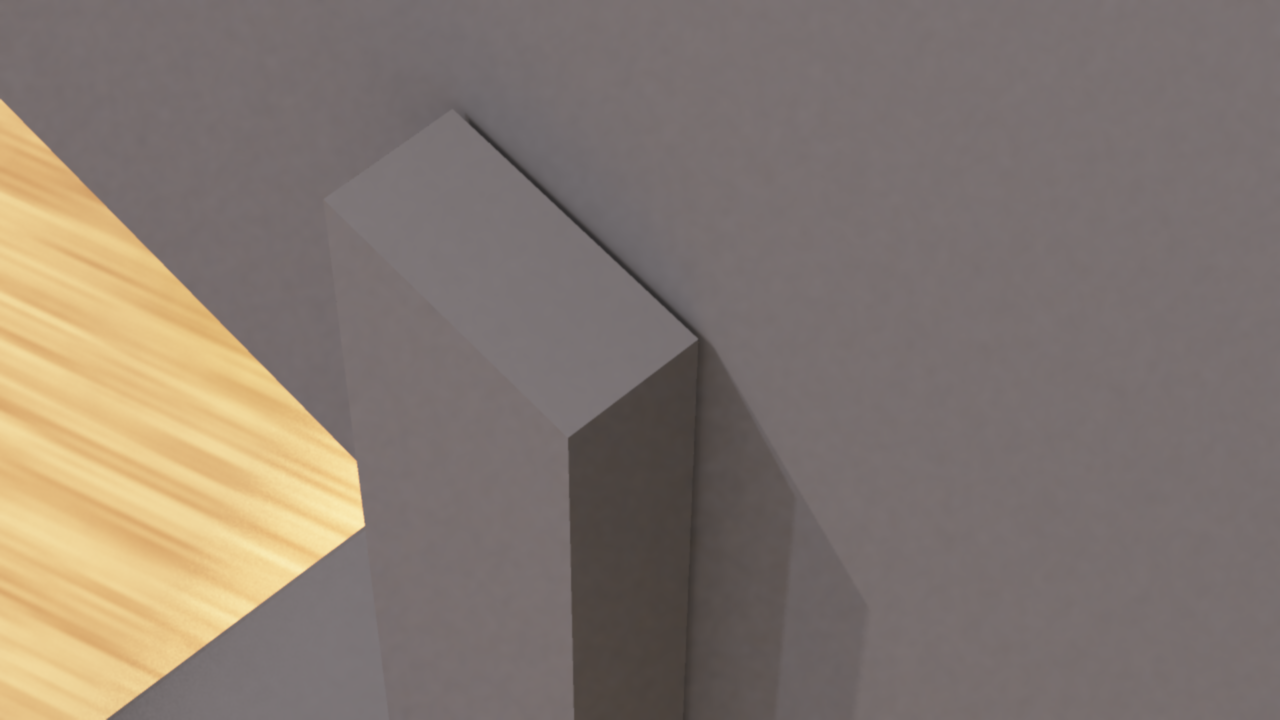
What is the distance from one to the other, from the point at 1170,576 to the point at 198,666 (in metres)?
0.38

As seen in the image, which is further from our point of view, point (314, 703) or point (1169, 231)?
point (314, 703)

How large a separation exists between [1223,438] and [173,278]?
1.561 feet

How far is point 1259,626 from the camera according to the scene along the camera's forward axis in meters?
0.41

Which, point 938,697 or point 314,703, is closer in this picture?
point 938,697

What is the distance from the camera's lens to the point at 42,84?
2.215 feet

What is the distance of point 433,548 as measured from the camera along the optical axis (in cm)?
55.9

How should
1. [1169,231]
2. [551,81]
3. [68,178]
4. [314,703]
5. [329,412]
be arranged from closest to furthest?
[1169,231], [551,81], [329,412], [314,703], [68,178]

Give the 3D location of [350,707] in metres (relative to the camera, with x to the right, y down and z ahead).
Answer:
(-0.065, 0.078, 0.755)

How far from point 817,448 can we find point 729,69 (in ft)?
0.23

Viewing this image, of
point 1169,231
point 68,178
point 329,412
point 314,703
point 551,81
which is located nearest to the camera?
point 1169,231

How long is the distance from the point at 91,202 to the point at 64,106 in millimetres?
169

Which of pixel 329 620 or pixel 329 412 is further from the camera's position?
pixel 329 620

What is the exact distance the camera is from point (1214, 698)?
429 millimetres

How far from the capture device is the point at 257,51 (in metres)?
0.56

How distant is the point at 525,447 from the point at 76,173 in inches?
8.99

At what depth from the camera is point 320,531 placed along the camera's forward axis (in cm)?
79.0

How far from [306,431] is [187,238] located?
0.15m

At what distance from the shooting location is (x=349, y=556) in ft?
2.54

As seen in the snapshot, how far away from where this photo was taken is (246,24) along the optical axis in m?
0.56

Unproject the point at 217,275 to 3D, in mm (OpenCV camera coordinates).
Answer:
(-82, -16, 659)

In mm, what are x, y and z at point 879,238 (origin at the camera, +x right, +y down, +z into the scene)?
(30, -15, 427)

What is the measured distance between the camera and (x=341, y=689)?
757mm
